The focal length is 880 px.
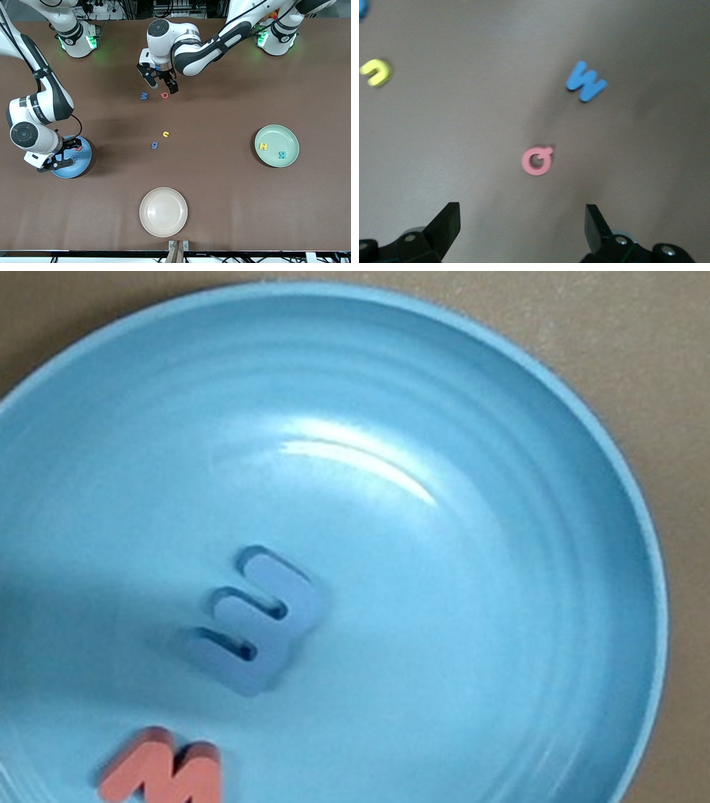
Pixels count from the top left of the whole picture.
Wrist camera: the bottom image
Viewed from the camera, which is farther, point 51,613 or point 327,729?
point 327,729

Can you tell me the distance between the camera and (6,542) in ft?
0.691

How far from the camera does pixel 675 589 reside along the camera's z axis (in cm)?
25.8

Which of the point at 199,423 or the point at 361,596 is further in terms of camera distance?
the point at 361,596

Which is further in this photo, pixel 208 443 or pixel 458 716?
pixel 458 716

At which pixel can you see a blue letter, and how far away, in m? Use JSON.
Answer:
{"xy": [258, 621], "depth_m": 0.225}

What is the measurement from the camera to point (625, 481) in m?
0.219

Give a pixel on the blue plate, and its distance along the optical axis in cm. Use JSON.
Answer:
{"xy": [456, 529], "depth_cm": 23.8}

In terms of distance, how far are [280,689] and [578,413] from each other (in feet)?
0.347

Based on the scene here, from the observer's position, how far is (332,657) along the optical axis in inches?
9.47

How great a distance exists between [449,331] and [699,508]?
0.098m

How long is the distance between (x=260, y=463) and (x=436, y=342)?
0.053 meters

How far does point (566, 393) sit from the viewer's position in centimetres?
21.1

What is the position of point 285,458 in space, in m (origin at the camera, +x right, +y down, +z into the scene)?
(-0.018, -0.020, 0.224)

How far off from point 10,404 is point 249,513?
0.218 ft

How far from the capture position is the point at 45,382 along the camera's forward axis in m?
0.187

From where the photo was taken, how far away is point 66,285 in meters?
0.207

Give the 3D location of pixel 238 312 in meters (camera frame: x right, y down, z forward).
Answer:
(-0.027, -0.050, 0.196)

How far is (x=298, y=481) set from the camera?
22.6 centimetres
